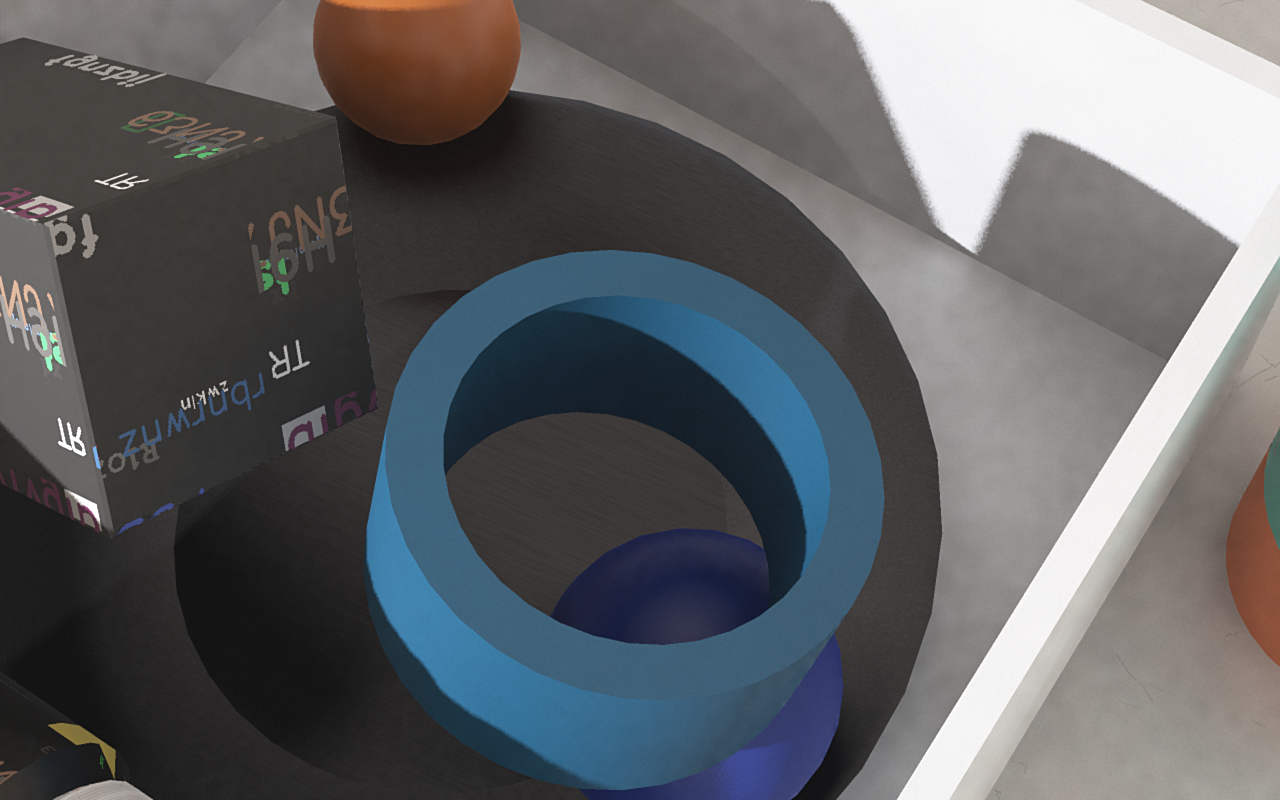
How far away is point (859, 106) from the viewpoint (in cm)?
55.8

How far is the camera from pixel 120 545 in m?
0.536

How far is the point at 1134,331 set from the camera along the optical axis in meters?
0.565

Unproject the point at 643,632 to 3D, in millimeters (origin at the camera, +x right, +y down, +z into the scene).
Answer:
(1, 49, 448)

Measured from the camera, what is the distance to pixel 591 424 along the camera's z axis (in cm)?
55.5

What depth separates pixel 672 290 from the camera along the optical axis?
43.1 centimetres

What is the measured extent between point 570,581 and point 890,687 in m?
0.087

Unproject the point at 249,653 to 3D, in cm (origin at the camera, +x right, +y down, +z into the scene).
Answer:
(-9.7, 6.3, 52.6)

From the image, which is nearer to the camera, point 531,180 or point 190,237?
point 190,237

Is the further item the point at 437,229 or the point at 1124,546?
the point at 437,229

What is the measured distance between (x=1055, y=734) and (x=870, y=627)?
0.180 ft

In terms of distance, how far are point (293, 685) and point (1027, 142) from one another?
0.740 ft

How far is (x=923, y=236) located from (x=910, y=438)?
0.258 feet

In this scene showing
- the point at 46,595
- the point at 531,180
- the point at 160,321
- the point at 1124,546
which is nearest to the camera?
the point at 160,321

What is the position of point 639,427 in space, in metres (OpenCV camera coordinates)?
(0.000, 0.007, 0.555)

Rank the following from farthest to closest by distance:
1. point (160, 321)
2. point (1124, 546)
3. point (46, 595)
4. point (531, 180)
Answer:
point (531, 180) > point (46, 595) > point (1124, 546) > point (160, 321)

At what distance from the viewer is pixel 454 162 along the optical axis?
580 millimetres

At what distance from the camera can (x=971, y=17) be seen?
503mm

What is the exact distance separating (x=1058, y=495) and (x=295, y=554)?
0.196 m

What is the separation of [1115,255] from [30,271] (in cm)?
27.7

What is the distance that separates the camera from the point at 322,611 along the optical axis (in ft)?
1.744

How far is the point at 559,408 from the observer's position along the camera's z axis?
46.5cm

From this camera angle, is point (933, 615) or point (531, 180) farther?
point (531, 180)
